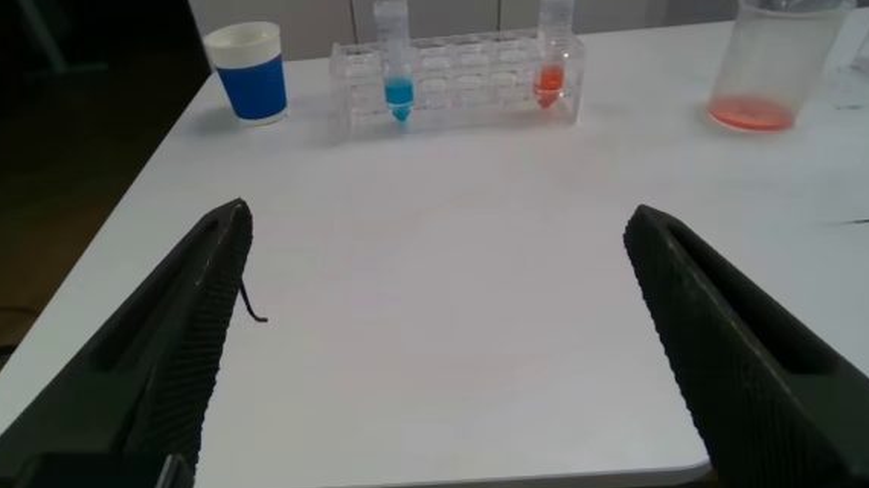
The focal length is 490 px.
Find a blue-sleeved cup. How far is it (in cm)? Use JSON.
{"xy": [243, 46], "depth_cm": 48.0}
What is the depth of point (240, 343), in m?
0.32
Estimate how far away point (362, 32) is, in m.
1.37
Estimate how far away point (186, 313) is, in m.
0.08
